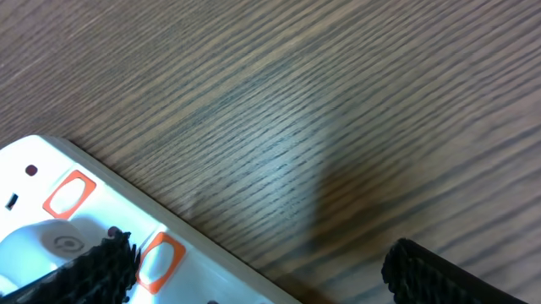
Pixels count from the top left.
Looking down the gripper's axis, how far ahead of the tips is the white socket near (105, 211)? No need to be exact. Around 0.03 m.
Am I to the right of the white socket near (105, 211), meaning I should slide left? Yes.
